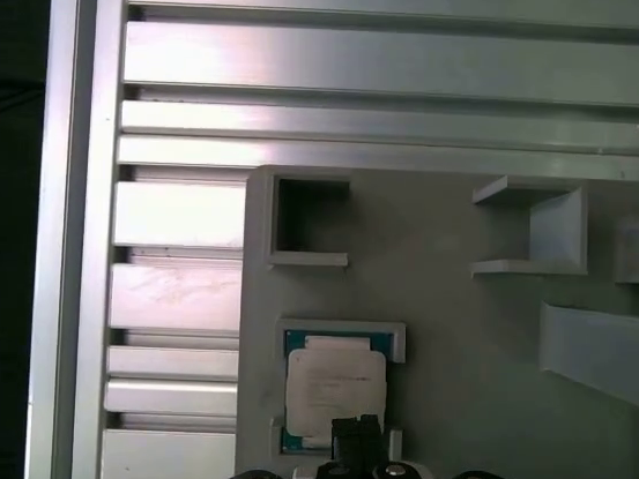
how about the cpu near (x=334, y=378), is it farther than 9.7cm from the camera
yes
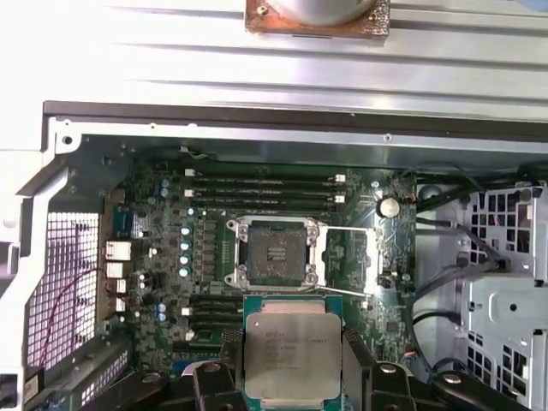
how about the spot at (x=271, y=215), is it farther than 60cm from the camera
no
